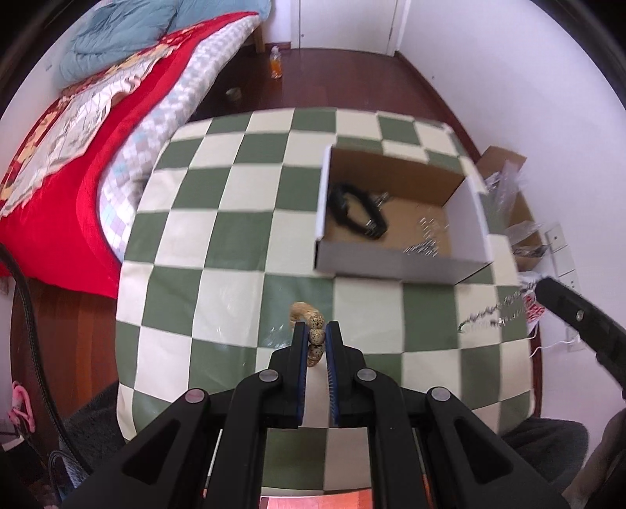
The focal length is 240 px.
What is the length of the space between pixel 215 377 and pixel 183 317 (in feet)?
0.251

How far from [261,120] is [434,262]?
0.362 metres

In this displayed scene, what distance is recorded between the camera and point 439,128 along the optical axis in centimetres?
38.2

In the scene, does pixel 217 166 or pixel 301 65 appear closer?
pixel 217 166

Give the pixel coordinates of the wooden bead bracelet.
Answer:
(312, 318)

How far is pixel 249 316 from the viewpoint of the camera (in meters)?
0.243

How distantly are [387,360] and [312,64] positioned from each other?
1.944 metres

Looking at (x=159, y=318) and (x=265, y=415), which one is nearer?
(x=265, y=415)

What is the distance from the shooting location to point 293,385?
77mm

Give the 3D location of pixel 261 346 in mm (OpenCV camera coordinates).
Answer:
(-54, 83, 233)

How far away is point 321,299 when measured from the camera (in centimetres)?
25.3

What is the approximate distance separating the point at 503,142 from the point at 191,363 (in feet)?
4.226

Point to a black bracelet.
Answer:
[352, 212]

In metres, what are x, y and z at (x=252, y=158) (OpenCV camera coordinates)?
(-0.092, -0.159, 0.325)

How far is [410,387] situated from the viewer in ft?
0.721

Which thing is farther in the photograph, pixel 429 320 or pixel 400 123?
pixel 400 123

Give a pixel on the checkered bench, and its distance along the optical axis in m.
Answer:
(235, 294), 0.252 m

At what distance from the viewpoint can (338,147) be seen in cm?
24.0

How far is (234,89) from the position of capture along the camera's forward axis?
1072mm

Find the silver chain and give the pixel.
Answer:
[493,315]

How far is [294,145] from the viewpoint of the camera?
0.337 metres
